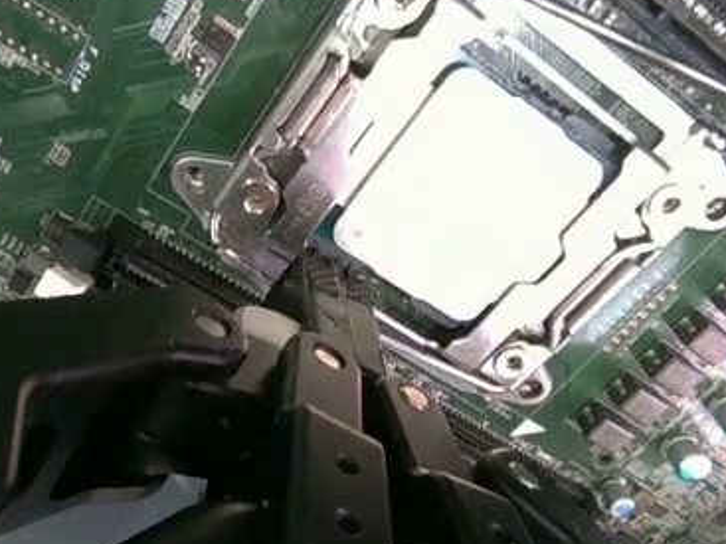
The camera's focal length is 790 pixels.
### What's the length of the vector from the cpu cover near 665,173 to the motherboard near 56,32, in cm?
12.1cm

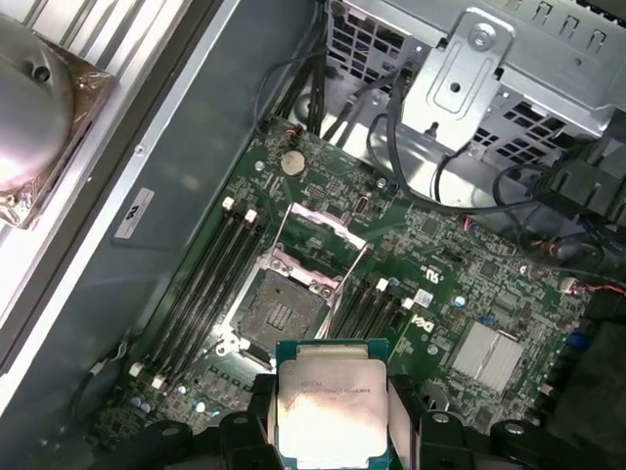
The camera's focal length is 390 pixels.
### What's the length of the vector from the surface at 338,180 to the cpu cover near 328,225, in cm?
3.8cm

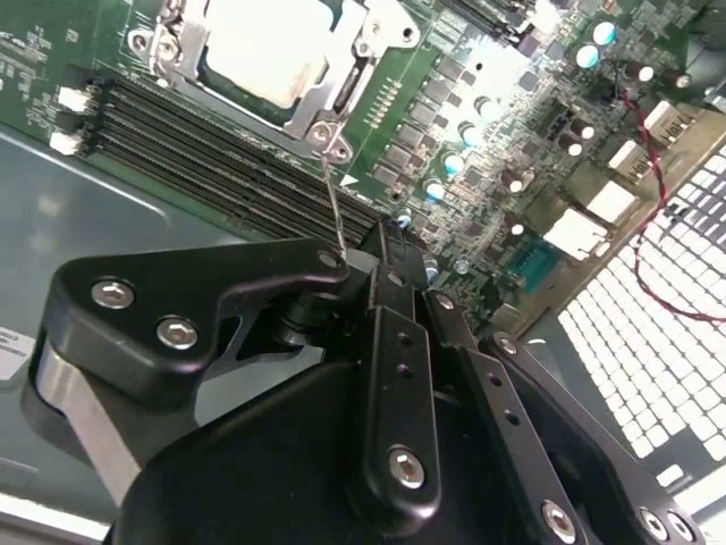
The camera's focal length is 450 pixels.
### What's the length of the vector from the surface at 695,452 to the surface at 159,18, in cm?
23.5cm

